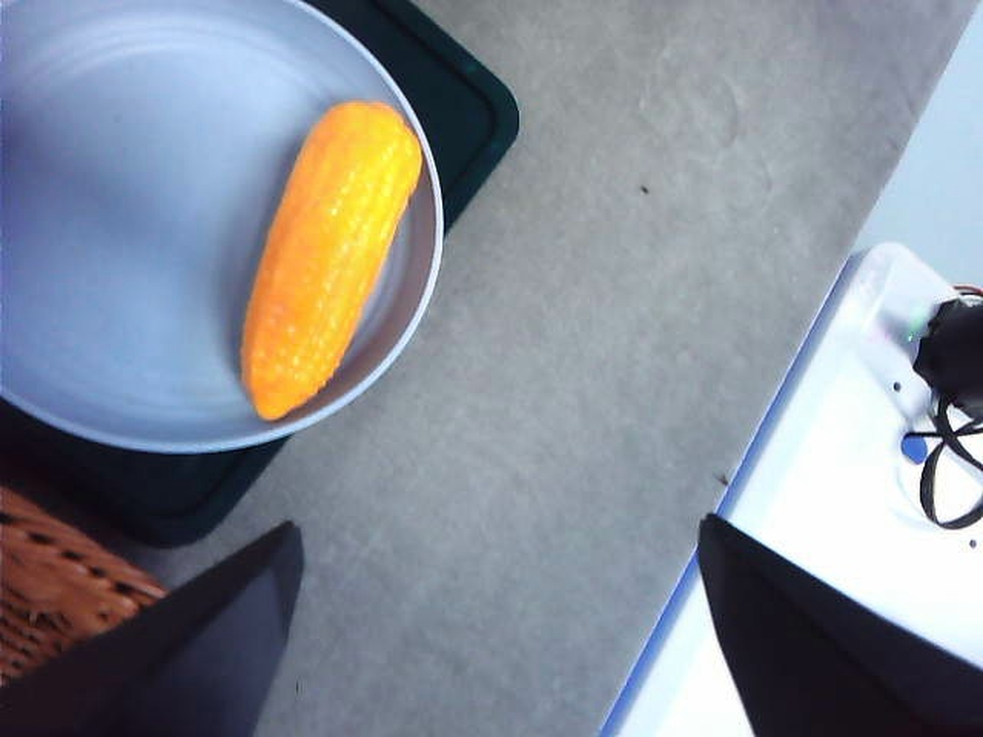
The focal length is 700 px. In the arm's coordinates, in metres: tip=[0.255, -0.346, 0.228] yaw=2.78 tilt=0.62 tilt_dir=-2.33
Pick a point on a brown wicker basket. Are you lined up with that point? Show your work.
Brown wicker basket: pixel (66, 591)
Going straight down, the gripper lands at: (385, 524)
Gap right in the image ≈ -0.109 m
Gap up in the image ≈ -0.020 m
Image right, in the arm's axes = (cos(yaw), sin(yaw)) = (cos(2.78), sin(2.78)) = (-0.935, 0.354)
Image up, in the arm's axes = (-sin(yaw), cos(yaw)) = (-0.354, -0.935)
Move = gap right * image right + gap up * image up = -0.109 * (-0.935, 0.354) + (-0.020) * (-0.354, -0.935) = (0.109, -0.020) m
Goal = tip + move = (0.255, -0.346) + (0.109, -0.020) = (0.364, -0.366) m
Distance to move = sqrt(0.109^2 + (-0.020)^2) = 0.111 m
Lined up (within 0.02 m)? 0.111 >= 0.02, so no
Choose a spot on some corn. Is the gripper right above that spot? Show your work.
Corn: pixel (357, 169)
Going straight down, the gripper lands at: (385, 524)
Gap right in the image ≈ -0.022 m
Gap up in the image ≈ 0.138 m
Image right, in the arm's axes = (cos(yaw), sin(yaw)) = (cos(2.78), sin(2.78)) = (-0.935, 0.354)
Image up, in the arm's axes = (-sin(yaw), cos(yaw)) = (-0.354, -0.935)
Move = gap right * image right + gap up * image up = -0.022 * (-0.935, 0.354) + 0.138 * (-0.354, -0.935) = (-0.028, -0.137) m
Goal = tip + move = (0.255, -0.346) + (-0.028, -0.137) = (0.227, -0.483) m
Distance to move = sqrt((-0.028)^2 + (-0.137)^2) = 0.140 m
Lined up (within 0.02 m)? 0.140 >= 0.02, so no
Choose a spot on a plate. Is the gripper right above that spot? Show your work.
Plate: pixel (158, 115)
Going straight down, the gripper lands at: (385, 524)
Gap right in the image ≈ -0.106 m
Gap up in the image ≈ 0.176 m
Image right, in the arm's axes = (cos(yaw), sin(yaw)) = (cos(2.78), sin(2.78)) = (-0.935, 0.354)
Image up, in the arm's axes = (-sin(yaw), cos(yaw)) = (-0.354, -0.935)
Move = gap right * image right + gap up * image up = -0.106 * (-0.935, 0.354) + 0.176 * (-0.354, -0.935) = (0.037, -0.202) m
Goal = tip + move = (0.255, -0.346) + (0.037, -0.202) = (0.292, -0.548) m
Distance to move = sqrt(0.037^2 + (-0.202)^2) = 0.205 m
Lined up (within 0.02 m)? 0.205 >= 0.02, so no
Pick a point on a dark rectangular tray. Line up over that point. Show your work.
Dark rectangular tray: pixel (165, 499)
Going straight down, the gripper lands at: (385, 524)
Gap right in the image ≈ -0.091 m
Gap up in the image ≈ 0.011 m
Image right, in the arm's axes = (cos(yaw), sin(yaw)) = (cos(2.78), sin(2.78)) = (-0.935, 0.354)
Image up, in the arm's axes = (-sin(yaw), cos(yaw)) = (-0.354, -0.935)
Move = gap right * image right + gap up * image up = -0.091 * (-0.935, 0.354) + 0.011 * (-0.354, -0.935) = (0.081, -0.042) m
Goal = tip + move = (0.255, -0.346) + (0.081, -0.042) = (0.336, -0.388) m
Distance to move = sqrt(0.081^2 + (-0.042)^2) = 0.091 m
Lined up before the move (within 0.02 m)? 0.091 >= 0.02, so no
